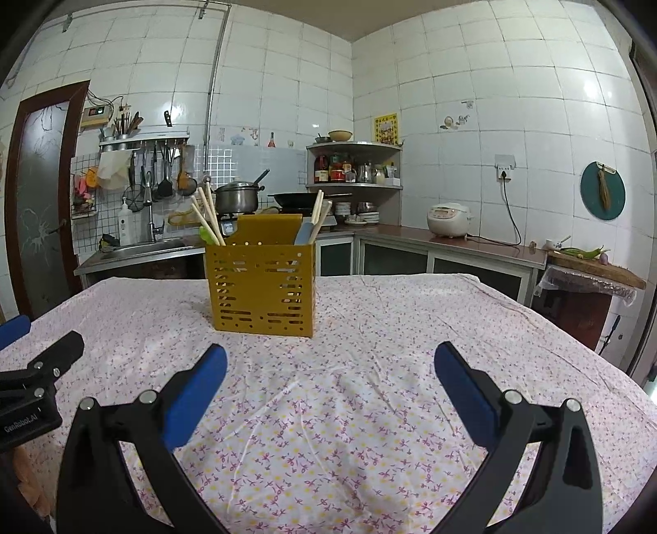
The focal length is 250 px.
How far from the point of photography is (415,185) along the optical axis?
1787 mm

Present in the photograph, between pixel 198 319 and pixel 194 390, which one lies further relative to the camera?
pixel 198 319

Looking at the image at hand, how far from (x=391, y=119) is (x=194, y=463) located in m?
2.29

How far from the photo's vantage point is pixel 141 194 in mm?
1157

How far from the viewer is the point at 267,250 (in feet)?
1.06

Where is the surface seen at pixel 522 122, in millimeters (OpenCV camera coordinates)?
(1223, -934, 1041)

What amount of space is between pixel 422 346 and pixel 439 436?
15.6 cm

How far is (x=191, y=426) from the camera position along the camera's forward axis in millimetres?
66

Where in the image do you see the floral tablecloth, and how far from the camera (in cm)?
(369, 394), 23.6 cm

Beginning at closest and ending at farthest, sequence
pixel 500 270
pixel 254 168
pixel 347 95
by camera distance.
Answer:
pixel 500 270, pixel 254 168, pixel 347 95

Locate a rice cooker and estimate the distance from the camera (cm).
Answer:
(447,219), 129.3 cm

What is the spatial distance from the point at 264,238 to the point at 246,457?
1.041 feet

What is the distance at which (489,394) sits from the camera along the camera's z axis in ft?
0.21

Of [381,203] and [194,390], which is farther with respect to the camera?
[381,203]

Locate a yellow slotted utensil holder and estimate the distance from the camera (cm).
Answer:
(263, 283), 33.6 cm

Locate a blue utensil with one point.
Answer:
(304,234)

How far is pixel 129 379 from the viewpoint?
0.21m

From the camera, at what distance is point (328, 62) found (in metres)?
1.78

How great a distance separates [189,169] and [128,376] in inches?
57.62

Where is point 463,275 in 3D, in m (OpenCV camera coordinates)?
(0.372, 0.015, 0.633)

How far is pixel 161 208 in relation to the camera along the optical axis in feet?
4.09
